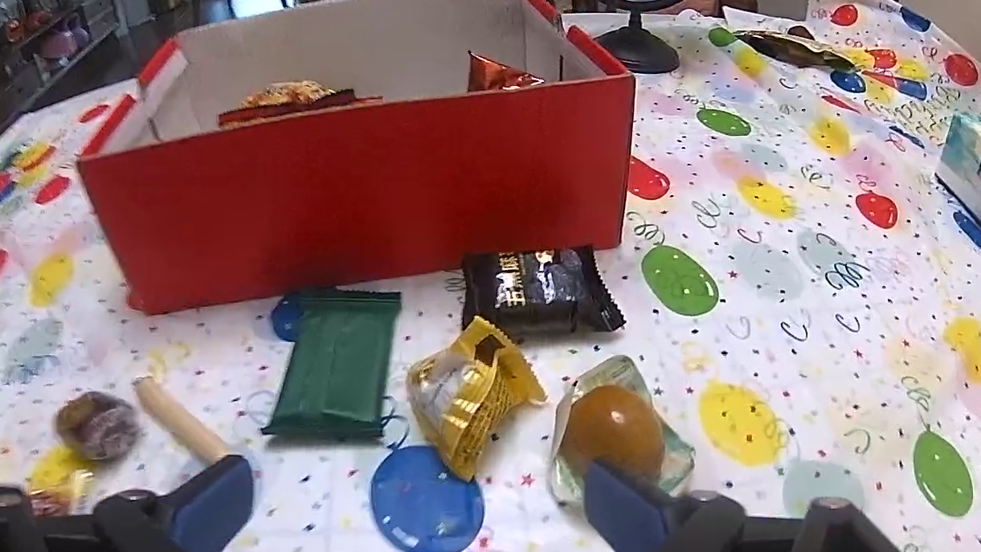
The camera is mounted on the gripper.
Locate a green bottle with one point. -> No green bottle in this image
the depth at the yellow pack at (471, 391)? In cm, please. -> 21.9 cm
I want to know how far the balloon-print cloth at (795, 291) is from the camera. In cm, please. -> 28.5 cm
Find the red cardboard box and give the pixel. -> (370, 202)
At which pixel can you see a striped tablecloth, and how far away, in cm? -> Can't see any striped tablecloth
